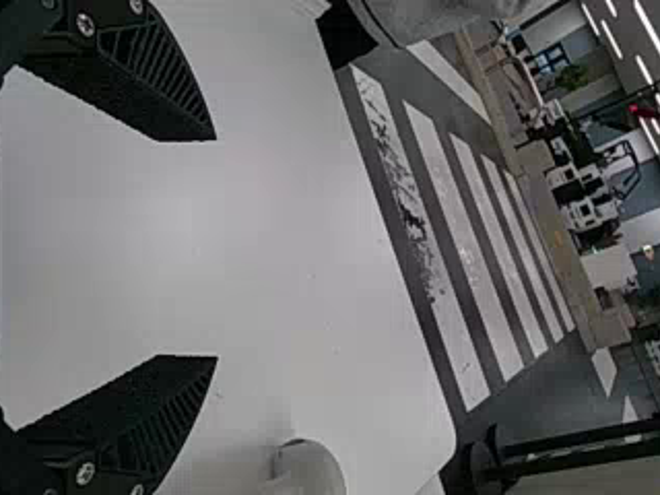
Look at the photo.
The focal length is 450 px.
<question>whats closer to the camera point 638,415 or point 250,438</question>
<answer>point 250,438</answer>
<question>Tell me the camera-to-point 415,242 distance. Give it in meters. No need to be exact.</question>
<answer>about 2.7m</answer>
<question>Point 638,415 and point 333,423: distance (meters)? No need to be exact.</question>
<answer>about 9.0m</answer>
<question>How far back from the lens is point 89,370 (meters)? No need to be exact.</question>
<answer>about 0.3m</answer>
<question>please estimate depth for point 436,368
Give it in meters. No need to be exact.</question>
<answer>about 2.3m</answer>
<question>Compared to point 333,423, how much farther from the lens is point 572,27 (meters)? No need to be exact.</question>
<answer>about 12.8m</answer>
